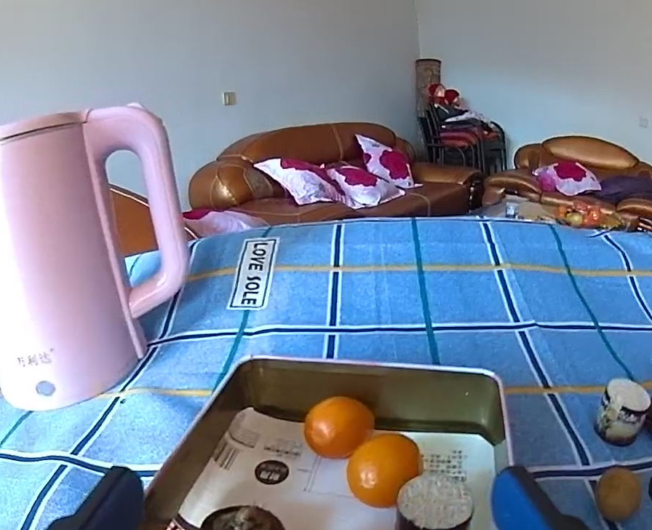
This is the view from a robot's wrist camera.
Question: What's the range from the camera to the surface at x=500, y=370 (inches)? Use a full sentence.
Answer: The distance from the camera to the surface at x=500, y=370 is 11.7 in.

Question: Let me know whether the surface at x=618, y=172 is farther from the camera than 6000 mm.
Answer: no

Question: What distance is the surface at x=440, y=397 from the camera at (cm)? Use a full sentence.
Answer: Relative to the camera, the surface at x=440, y=397 sits at a depth of 23.8 cm.

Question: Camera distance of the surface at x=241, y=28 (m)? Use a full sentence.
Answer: Relative to the camera, the surface at x=241, y=28 sits at a depth of 2.631 m.

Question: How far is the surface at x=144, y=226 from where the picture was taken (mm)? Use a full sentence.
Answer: The camera is separated from the surface at x=144, y=226 by 1070 mm.

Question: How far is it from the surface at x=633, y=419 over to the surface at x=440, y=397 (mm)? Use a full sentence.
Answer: The distance separating the surface at x=633, y=419 and the surface at x=440, y=397 is roughly 124 mm.

